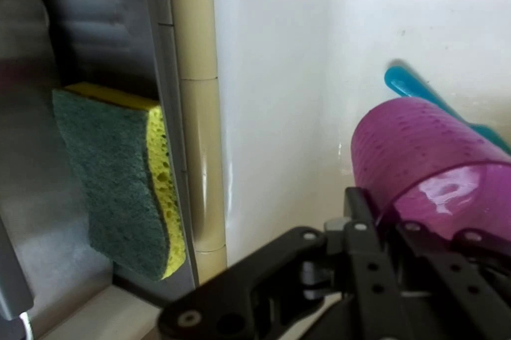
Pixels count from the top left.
what is distance of the tapered translucent purple plastic cup at [447, 161] to the camera
[mm] Leave out the unit.
Answer: 133
how long is the sponge at [109, 120]
[mm] Leave out the unit.
Answer: 121
What's the distance to the sponge at [109, 120] from the camera position? [mm] Leave out the unit.
Answer: 205
